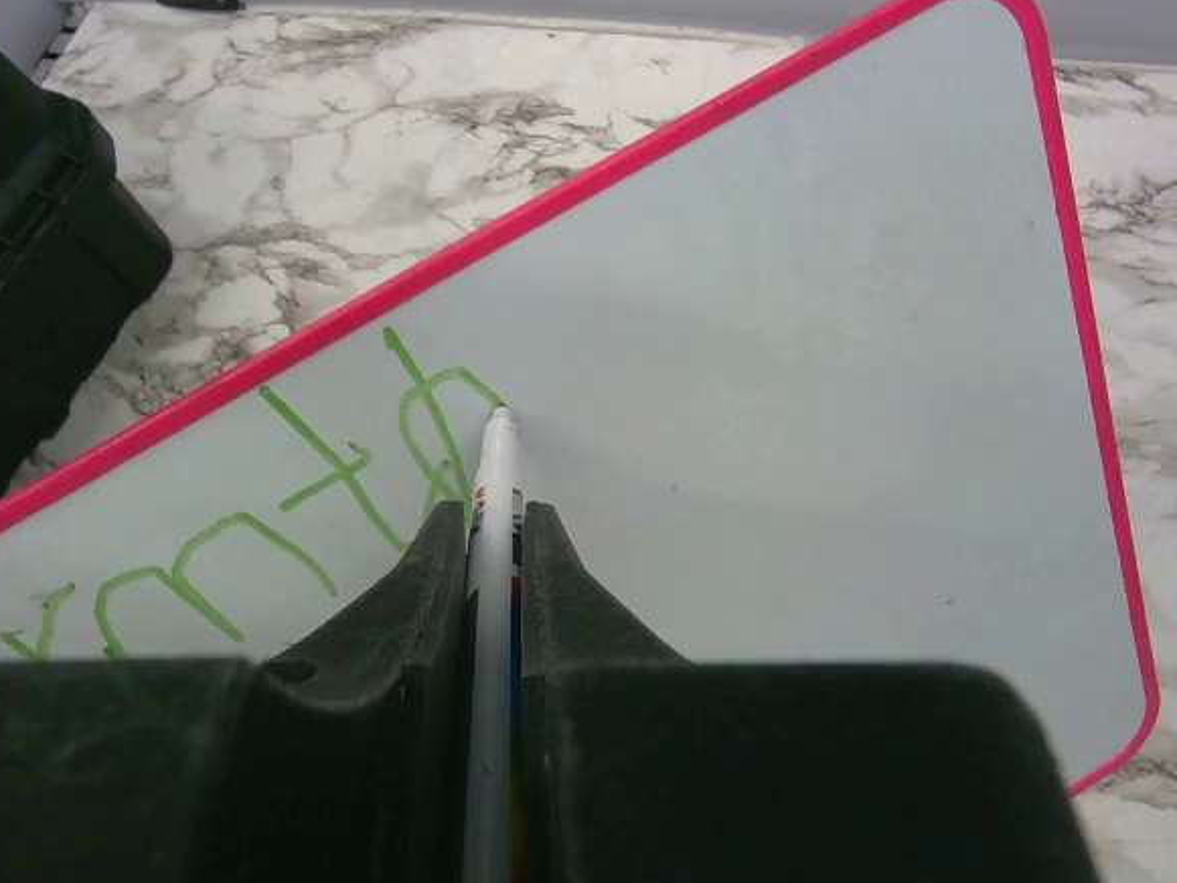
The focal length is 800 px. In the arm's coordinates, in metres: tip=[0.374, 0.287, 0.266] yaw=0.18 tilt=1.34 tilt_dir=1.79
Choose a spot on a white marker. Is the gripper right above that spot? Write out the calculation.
White marker: pixel (485, 855)
Where the gripper would land: (501, 525)
Offset right in the picture ≈ 0.009 m, after correcting for the viewing angle (in raw pixels, the point is left of the landing spot)
Offset up in the picture ≈ -0.052 m
Picture right, in the arm's axes = (cos(yaw), sin(yaw)) = (cos(0.18), sin(0.18)) = (0.984, 0.179)
Picture up, in the arm's axes = (-sin(yaw), cos(yaw)) = (-0.179, 0.984)
Move = offset right × picture right + offset up × picture up = 0.009 × (0.984, 0.179) + (-0.052) × (-0.179, 0.984) = (0.018, -0.050) m
Goal = tip + move = (0.374, 0.287) + (0.018, -0.050) = (0.392, 0.237) m
Distance to move = √(0.018² + (-0.050)²) = 0.053 m
Lined up (within 0.02 m)? 0.053 ≥ 0.02, so no
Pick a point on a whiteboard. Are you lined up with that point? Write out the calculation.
Whiteboard: pixel (787, 345)
Where the gripper would land: (501, 525)
Offset right in the picture ≈ 0.065 m
Offset up in the picture ≈ 0.059 m
Picture right, in the arm's axes = (cos(yaw), sin(yaw)) = (cos(0.18), sin(0.18)) = (0.984, 0.179)
Picture up, in the arm's axes = (-sin(yaw), cos(yaw)) = (-0.179, 0.984)
Move = offset right × picture right + offset up × picture up = 0.065 × (0.984, 0.179) + 0.059 × (-0.179, 0.984) = (0.053, 0.070) m
Goal = tip + move = (0.374, 0.287) + (0.053, 0.070) = (0.427, 0.357) m
Distance to move = √(0.053² + 0.070²) = 0.088 m
Lined up (within 0.02 m)? 0.088 ≥ 0.02, so no
